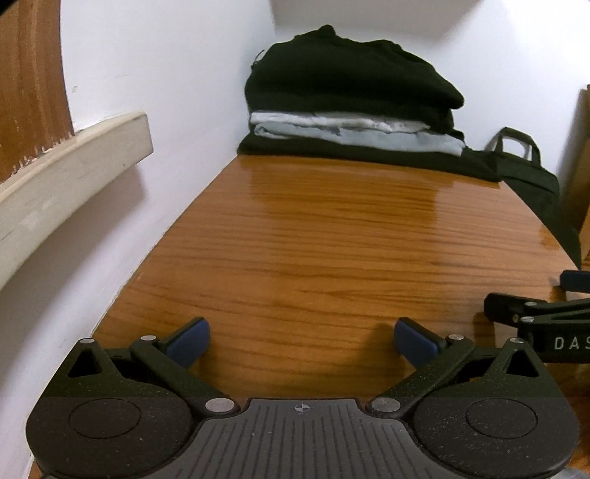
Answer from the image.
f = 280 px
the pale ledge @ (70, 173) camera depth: 8.6 cm
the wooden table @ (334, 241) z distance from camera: 22.6 cm
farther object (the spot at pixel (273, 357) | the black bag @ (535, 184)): The black bag @ (535, 184)
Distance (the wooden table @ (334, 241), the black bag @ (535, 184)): 59.6 cm
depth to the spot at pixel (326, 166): 35.3 cm
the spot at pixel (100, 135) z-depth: 10.1 cm
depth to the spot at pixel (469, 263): 20.4 cm
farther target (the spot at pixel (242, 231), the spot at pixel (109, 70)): The spot at pixel (242, 231)
